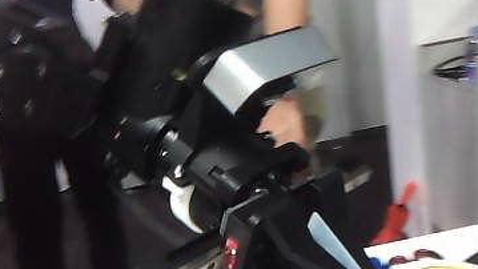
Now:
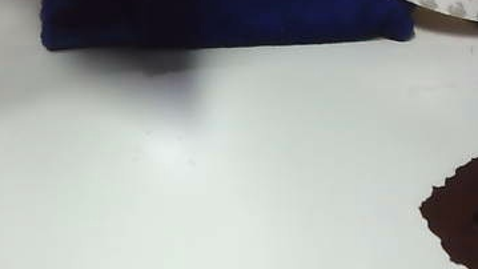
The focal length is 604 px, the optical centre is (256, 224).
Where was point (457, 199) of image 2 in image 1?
out of view
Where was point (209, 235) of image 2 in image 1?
out of view
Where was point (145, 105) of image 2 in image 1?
out of view
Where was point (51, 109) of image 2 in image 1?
out of view
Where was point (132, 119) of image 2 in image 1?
out of view
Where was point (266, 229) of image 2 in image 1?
out of view
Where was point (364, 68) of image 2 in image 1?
out of view
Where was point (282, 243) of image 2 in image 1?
out of view
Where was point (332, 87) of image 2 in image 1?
out of view
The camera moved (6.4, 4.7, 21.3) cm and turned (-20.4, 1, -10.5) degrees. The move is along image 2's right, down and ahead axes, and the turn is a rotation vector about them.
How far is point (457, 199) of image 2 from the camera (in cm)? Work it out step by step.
Same point in image 1: out of view, so can't triangulate
Depth ≈ 22.7 cm
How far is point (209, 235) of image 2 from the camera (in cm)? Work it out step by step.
Same point in image 1: out of view, so can't triangulate
Depth ≈ 21.3 cm
